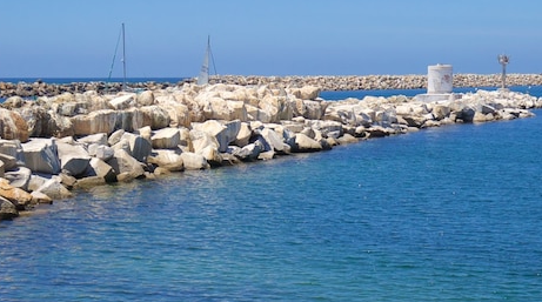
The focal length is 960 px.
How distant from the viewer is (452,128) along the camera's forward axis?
59.3 metres

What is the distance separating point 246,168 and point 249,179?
3.51 metres

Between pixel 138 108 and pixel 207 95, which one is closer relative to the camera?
pixel 138 108

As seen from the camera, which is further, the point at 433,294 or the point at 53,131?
the point at 53,131

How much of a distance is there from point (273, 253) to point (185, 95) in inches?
984

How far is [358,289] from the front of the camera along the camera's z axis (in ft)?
53.2

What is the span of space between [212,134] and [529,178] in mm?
12209

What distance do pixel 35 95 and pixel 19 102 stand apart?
148ft

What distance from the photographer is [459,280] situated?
16900 mm

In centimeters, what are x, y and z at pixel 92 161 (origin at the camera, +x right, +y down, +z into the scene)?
(-572, 35, 3063)

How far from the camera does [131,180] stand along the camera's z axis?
104 feet

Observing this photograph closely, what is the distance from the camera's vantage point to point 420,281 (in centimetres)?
1682

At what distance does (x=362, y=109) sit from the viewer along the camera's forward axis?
56.1m

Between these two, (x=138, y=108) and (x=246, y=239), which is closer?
(x=246, y=239)

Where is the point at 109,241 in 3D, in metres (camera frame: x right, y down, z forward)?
(-3.50, 1.97, 20.71)

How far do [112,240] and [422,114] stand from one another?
42.6 meters

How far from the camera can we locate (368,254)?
19388 millimetres

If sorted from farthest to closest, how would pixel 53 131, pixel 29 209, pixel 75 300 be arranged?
pixel 53 131 → pixel 29 209 → pixel 75 300

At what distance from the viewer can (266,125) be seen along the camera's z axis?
43393mm

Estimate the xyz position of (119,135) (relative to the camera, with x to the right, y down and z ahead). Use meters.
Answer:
(-5.40, -0.53, 34.14)

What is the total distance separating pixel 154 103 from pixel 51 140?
1028 centimetres

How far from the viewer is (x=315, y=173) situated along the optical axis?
34.8 metres

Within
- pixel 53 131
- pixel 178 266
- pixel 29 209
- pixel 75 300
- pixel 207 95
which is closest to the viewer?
pixel 75 300
